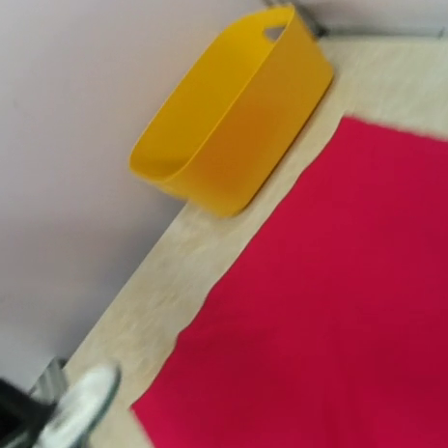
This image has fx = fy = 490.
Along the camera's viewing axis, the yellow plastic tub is 596 mm out.
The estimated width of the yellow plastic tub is 287 mm.
